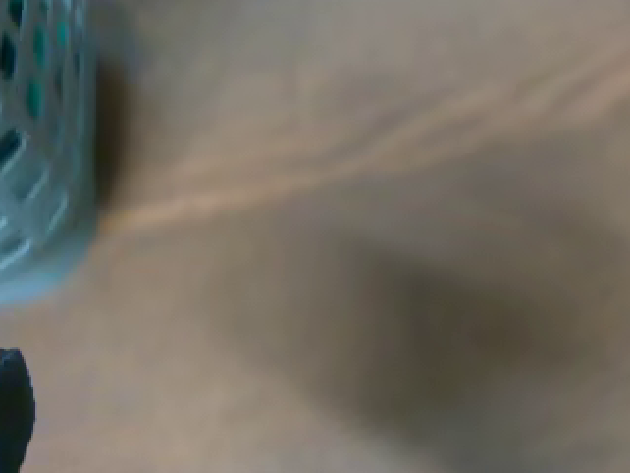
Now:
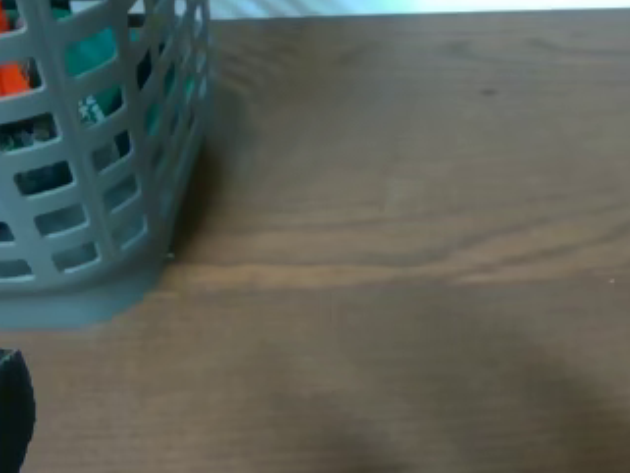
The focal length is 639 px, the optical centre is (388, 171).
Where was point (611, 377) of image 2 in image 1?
[529, 238]
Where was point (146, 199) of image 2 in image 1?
[56, 174]
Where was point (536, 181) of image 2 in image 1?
[442, 46]
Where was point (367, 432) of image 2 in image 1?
[324, 336]
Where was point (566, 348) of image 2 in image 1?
[487, 218]
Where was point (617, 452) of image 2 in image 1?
[539, 306]
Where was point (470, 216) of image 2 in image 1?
[382, 99]
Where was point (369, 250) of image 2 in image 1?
[292, 156]
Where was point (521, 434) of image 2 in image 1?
[456, 308]
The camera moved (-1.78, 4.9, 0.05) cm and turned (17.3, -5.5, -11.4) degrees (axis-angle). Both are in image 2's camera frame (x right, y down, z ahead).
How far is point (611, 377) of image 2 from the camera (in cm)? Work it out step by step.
In image 1: (529, 238)
Lens distortion: small
Without the rotation = (529, 238) rotated by (-17.3, 5.5, 11.4) degrees = (572, 487)
Parallax in y = 487 - 377 = 110 px
Pixels from centre = 487 - 171 = 316 px
Depth = (focal length * move down - pixels from centre * move ahead) / parallax = (639 * 4.9 - 316 * 0.05) / 110 = (3131.1 - 15.8) / 110 = 3115.3 / 110 = 28.3 cm
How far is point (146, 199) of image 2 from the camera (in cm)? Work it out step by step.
In image 1: (56, 174)
Lens distortion: small
Without the rotation = (56, 174) rotated by (-17.3, 5.5, 11.4) degrees = (108, 307)
Parallax in y = 307 - 199 = 108 px
Pixels from centre = 307 - 171 = 136 px
Depth = (focal length * move down - pixels from centre * move ahead) / parallax = (639 * 4.9 - 136 * 0.05) / 108 = (3131.1 - 6.8) / 108 = 3124.3 / 108 = 28.9 cm
